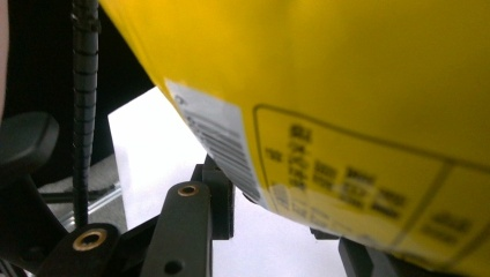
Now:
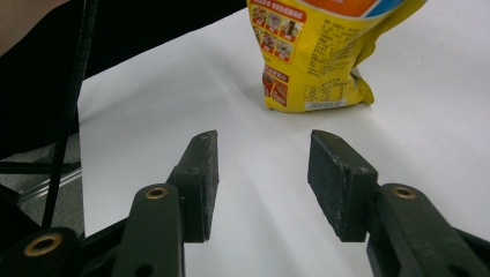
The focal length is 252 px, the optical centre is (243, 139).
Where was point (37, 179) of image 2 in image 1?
[68, 207]
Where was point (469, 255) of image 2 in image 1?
on the gripper
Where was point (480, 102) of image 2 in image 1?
out of view
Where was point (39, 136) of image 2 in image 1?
[68, 166]
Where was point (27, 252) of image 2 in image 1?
on the gripper
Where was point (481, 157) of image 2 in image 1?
out of view
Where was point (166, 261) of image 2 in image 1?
on the gripper
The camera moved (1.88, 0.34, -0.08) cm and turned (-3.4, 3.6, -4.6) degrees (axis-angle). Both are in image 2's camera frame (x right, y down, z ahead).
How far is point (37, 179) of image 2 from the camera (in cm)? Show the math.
In image 1: (68, 207)
Lens distortion: small
Corrected for the turn = (68, 207) rotated by (3.4, -3.6, 4.6) degrees = (41, 179)
Shift in x = 41 - 37 = 4 px, too small to triangulate
Depth by eye ~ 116.7 cm
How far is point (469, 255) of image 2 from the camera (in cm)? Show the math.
In image 1: it moves with the camera, so can't triangulate
Depth by eye ~ 5.1 cm
